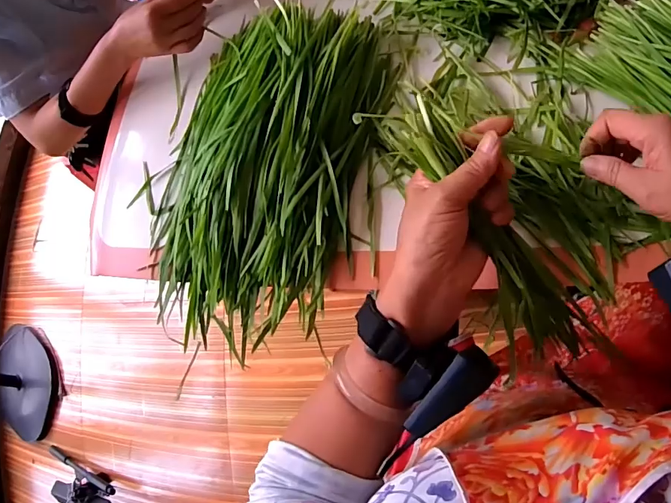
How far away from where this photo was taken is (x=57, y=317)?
1.481 metres

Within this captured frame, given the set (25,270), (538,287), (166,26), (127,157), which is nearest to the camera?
(538,287)

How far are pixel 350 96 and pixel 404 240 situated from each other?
18.5cm

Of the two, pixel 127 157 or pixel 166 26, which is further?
pixel 127 157

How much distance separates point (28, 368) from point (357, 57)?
1.691 meters

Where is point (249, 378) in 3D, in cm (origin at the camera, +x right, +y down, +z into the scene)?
(-23.5, 34.2, 119.2)

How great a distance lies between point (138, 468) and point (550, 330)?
1318mm

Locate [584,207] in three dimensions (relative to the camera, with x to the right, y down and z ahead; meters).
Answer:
(0.211, -0.034, 0.351)

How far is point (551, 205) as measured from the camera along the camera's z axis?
36.5 centimetres

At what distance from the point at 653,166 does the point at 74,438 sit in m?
1.703

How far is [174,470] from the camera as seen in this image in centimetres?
118.4

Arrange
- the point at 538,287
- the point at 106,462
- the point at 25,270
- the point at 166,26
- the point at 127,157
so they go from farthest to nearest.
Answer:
the point at 25,270
the point at 106,462
the point at 127,157
the point at 166,26
the point at 538,287

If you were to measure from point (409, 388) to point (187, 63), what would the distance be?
1.560 feet

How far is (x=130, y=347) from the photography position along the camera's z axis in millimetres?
1336

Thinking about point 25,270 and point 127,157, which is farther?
point 25,270

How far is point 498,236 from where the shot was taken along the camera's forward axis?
325 mm

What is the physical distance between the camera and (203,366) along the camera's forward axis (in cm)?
122.7

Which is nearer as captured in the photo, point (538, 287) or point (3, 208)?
point (538, 287)

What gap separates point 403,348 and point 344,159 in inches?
7.47

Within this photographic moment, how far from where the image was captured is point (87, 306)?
1.447 metres

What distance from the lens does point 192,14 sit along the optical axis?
47.1 centimetres

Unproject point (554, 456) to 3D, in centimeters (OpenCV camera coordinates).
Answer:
(13.0, 13.3, 24.4)

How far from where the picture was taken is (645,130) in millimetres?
251
